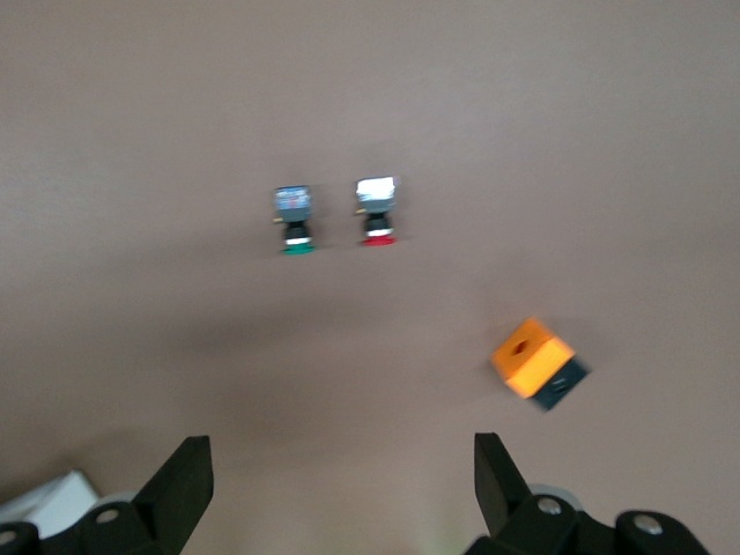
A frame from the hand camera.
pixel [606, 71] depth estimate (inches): 20
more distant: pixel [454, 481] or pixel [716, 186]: pixel [454, 481]
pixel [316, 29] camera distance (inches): 19
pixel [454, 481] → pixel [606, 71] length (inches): 22
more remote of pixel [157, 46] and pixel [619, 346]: pixel [619, 346]
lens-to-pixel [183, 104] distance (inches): 20
